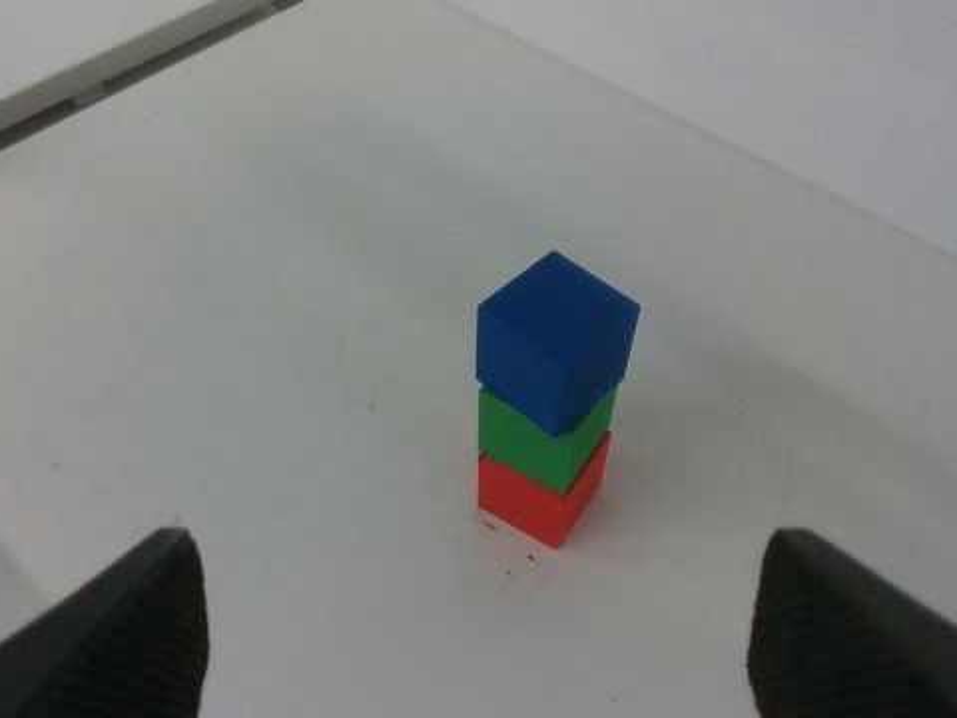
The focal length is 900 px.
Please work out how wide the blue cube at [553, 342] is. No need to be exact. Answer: I'd estimate 7 cm.
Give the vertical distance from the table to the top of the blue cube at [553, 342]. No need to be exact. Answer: Its top is 16 cm up.
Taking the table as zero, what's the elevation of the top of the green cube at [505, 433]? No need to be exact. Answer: It reaches 11 cm.
